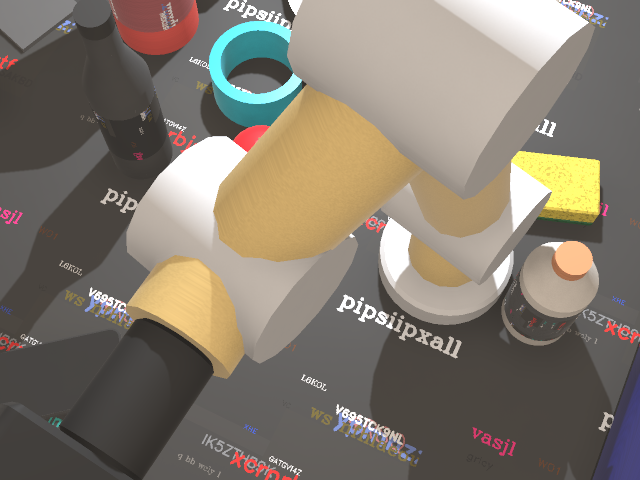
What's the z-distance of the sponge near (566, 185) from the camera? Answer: 0.880 m
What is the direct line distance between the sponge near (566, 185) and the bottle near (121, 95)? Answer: 0.428 m
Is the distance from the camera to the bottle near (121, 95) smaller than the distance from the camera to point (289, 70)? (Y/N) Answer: Y
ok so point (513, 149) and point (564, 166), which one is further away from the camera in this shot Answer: Point (564, 166)
